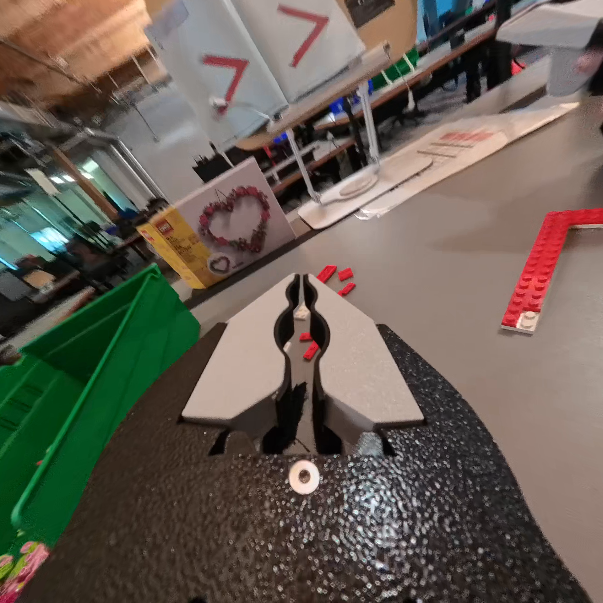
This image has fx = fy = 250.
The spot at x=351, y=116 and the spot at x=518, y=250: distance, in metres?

1.595 metres

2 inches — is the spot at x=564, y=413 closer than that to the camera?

no

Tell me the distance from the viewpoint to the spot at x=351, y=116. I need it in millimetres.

1438 millimetres

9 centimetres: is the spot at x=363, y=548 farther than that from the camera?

no

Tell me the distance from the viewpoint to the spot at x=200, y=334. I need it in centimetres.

35.2 centimetres

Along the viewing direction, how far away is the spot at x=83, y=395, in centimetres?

14.5 centimetres

